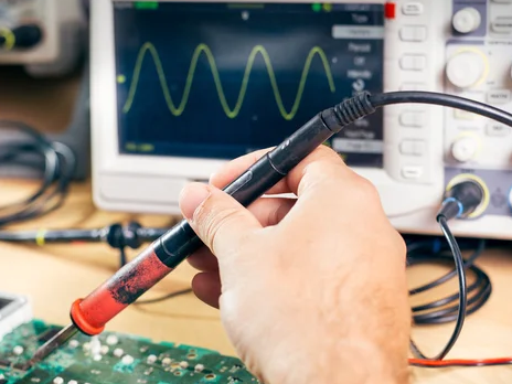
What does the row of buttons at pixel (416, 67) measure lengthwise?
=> ~0.097 m
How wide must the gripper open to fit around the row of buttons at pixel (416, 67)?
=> ~0.012 m
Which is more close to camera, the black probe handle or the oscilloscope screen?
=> The black probe handle
